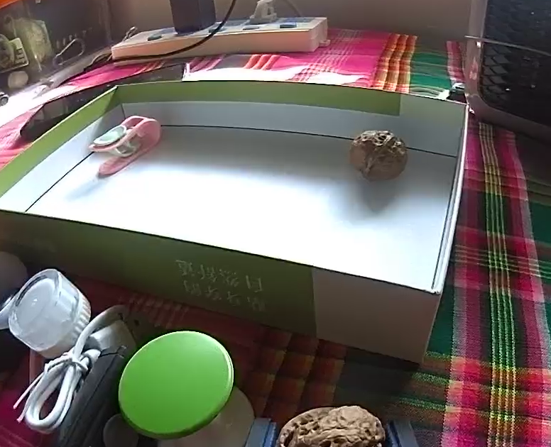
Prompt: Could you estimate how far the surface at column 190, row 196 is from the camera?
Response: Around 8.9 inches

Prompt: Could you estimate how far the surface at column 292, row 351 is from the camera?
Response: Around 5.7 inches

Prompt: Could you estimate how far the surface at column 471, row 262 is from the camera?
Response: Around 6.7 inches

